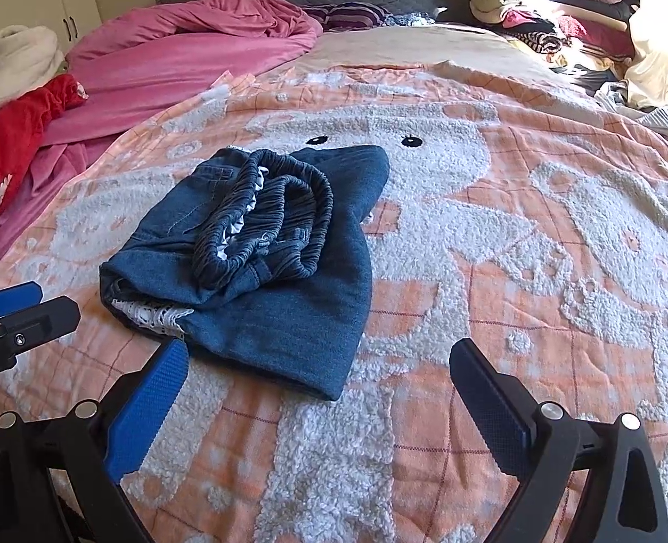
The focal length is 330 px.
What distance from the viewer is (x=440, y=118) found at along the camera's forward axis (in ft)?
1.291

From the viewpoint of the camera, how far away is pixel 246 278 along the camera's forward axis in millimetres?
195

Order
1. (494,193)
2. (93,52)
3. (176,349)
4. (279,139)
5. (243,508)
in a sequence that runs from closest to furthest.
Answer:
(176,349)
(243,508)
(494,193)
(279,139)
(93,52)

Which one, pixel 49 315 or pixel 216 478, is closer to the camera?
pixel 49 315

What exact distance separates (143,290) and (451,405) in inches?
7.48

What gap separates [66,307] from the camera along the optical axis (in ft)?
0.398

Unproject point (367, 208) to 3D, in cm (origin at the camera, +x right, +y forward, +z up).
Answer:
(2.6, 24.8, 4.8)

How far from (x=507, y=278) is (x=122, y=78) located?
0.771 m

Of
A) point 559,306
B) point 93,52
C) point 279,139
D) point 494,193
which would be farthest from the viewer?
point 93,52

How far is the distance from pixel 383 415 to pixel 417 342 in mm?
47

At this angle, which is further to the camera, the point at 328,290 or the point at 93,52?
the point at 93,52

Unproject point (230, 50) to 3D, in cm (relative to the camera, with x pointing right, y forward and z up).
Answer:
(-26.8, 68.2, 57.8)

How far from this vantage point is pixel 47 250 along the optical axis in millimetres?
326

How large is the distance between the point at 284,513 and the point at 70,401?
0.184 meters

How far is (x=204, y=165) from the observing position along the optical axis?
0.267 meters

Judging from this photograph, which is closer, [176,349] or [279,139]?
[176,349]

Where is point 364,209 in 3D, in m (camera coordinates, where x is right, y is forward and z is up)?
(0.023, 0.242, 0.046)

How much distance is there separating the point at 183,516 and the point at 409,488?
0.121 metres

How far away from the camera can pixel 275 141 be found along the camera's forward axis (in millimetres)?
397

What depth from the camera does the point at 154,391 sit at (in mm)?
83

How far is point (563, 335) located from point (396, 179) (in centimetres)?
20.5

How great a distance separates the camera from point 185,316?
0.611ft

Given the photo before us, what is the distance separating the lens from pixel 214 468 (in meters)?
0.148
